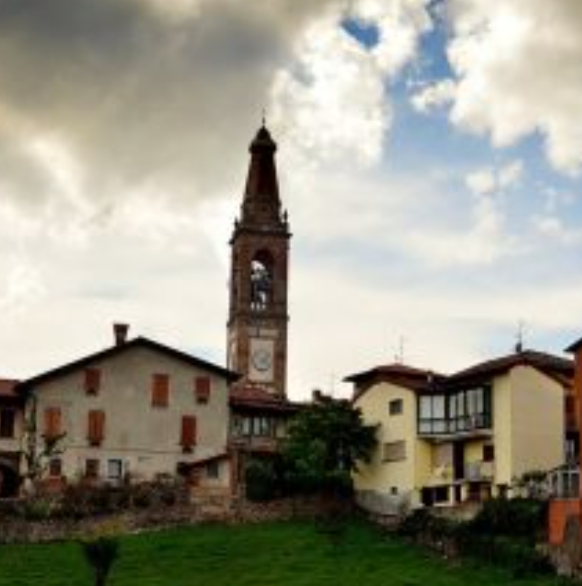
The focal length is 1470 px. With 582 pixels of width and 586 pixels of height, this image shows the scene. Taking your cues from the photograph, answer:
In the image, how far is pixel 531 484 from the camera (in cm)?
7306

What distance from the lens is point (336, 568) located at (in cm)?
6146

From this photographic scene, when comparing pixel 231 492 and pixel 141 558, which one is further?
pixel 231 492

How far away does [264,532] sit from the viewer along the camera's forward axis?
7118 cm

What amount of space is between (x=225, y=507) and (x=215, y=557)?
10.4m

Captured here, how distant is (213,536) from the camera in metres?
70.5

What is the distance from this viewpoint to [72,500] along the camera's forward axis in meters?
74.6

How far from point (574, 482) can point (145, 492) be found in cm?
2295

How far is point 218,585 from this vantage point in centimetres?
5761

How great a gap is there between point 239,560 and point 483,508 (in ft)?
42.8

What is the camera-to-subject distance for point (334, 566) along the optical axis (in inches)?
2447

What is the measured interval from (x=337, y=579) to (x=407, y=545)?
11064 mm

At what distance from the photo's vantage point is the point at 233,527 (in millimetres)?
73605

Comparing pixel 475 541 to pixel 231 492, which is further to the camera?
pixel 231 492

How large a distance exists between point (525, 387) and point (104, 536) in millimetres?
24082

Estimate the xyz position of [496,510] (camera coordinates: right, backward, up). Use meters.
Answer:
(9.67, -69.28, -10.26)

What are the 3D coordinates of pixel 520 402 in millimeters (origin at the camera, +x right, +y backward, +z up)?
(12311, -78976, -5857)

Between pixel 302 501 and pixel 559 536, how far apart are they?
1709 cm

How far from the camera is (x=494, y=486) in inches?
3100

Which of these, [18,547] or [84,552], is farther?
[18,547]

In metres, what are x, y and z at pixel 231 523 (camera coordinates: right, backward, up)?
(-3.02, -74.60, -11.72)
